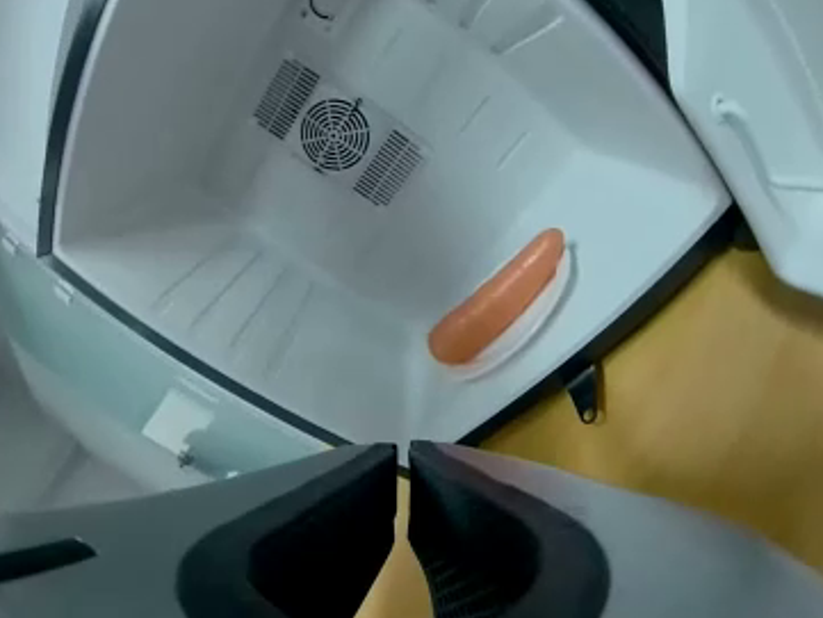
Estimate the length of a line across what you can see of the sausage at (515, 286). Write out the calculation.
Actual size ≈ 16.4 cm
Opposite edges: (435, 358), (563, 245)
Size in pixels = √((563 − 435)² + (358 − 245)²) = 171 px
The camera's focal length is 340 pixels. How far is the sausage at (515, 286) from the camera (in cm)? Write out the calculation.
Distance = focal length × actual size / size in pixels = 340 × 16.4 / 171 = 32.6 cm
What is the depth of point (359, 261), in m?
0.46
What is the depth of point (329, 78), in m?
0.35
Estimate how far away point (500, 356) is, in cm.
30.6
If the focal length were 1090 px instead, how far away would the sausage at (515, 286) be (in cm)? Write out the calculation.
Distance = focal length × actual size / size in pixels = 1090 × 16.4 / 171 = 104.5 cm
